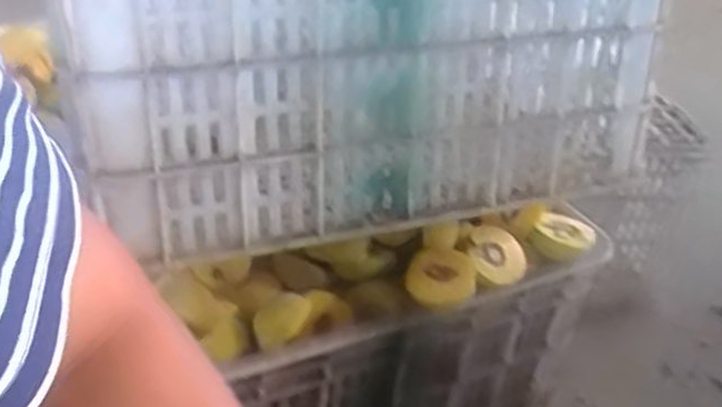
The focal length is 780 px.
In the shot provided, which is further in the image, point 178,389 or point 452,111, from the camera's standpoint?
point 452,111

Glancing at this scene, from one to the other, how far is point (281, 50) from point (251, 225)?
13.8 centimetres

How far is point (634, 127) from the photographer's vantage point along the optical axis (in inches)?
27.63

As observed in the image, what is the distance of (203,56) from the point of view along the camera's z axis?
53.9cm

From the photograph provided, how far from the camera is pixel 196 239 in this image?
60.1cm

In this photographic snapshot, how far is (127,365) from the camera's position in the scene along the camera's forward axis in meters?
0.353

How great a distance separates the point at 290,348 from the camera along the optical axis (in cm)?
63.7

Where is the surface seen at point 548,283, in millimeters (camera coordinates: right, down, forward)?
(185, 79, 769)

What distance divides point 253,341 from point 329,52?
0.245 metres

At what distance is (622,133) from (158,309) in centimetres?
49.8

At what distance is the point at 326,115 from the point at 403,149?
0.239 ft

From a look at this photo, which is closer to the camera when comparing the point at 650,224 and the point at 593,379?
the point at 593,379

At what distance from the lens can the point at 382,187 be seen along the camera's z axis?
2.034 feet

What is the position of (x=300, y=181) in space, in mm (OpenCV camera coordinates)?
(-47, -17, 608)

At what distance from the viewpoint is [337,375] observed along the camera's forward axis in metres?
0.690

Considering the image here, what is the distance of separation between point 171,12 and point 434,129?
0.234 m

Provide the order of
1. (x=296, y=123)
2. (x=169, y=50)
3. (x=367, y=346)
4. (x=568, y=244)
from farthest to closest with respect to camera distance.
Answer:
(x=568, y=244)
(x=367, y=346)
(x=296, y=123)
(x=169, y=50)

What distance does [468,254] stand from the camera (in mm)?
705

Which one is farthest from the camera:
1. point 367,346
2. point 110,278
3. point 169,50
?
point 367,346

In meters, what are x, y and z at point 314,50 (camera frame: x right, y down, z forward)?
(-0.034, -0.111, 0.568)

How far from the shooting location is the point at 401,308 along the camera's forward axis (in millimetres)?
693

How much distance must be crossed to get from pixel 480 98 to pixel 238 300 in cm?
26.8

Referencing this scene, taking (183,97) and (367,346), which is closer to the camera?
(183,97)
